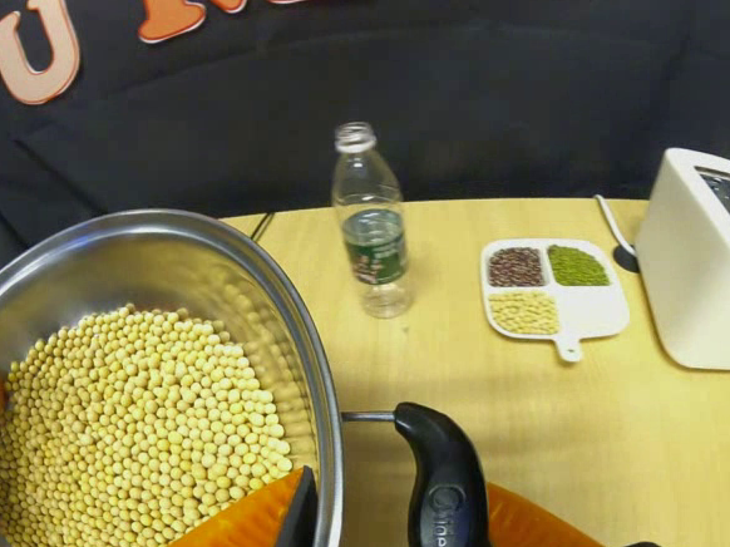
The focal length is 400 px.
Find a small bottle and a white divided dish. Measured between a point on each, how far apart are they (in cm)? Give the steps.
Small bottle: at (365, 188), depth ≈ 31.7 cm
White divided dish: at (595, 311), depth ≈ 36.5 cm
Offset in the image plane ≈ 25.8 cm
Depth offset = 36.5 − 31.7 = 4.8 cm
Distance = √(offset in the image plane² + depth offset²) = √(25.8² + 4.8²) = 26.2 cm
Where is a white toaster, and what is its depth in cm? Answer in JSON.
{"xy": [711, 238], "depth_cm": 23.3}
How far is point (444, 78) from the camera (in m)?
0.467
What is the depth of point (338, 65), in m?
0.461
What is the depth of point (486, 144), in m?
0.551
